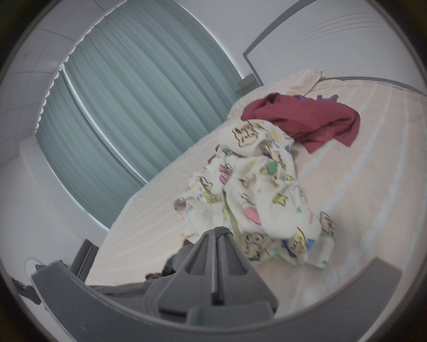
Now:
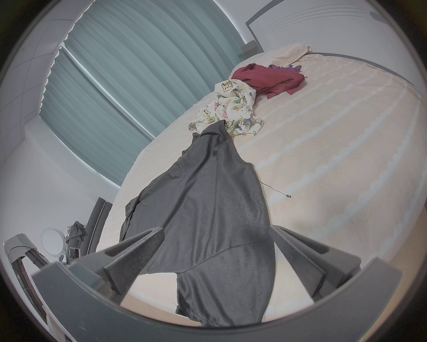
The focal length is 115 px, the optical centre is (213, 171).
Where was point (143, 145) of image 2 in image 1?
[134, 189]
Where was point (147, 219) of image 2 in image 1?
out of view
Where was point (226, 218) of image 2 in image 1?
out of view
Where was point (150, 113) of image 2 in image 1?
[141, 155]
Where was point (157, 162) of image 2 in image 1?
[136, 235]
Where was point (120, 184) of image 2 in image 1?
[109, 227]
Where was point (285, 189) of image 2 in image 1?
out of view
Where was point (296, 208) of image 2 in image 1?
out of view
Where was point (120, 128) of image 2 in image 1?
[109, 168]
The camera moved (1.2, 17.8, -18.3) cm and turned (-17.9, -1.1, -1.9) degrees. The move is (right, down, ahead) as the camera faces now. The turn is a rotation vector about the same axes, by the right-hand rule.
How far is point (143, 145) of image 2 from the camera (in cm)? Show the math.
Match in image 1: (134, 189)
Lens distortion: too large to triangulate
Depth by eye ≈ 167.0 cm
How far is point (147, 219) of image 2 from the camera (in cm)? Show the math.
Match in image 1: out of view, so can't triangulate
Depth by eye ≈ 34.3 cm
